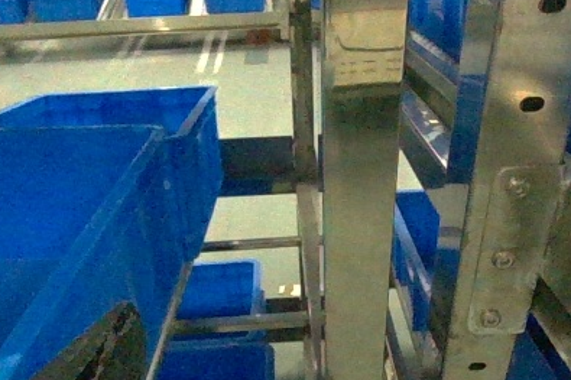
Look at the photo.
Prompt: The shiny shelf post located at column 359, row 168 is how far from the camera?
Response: Roughly 0.280 m from the viewpoint.

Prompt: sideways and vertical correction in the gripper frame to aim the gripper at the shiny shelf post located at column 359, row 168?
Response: It's 0.011 m right and 0.041 m down.

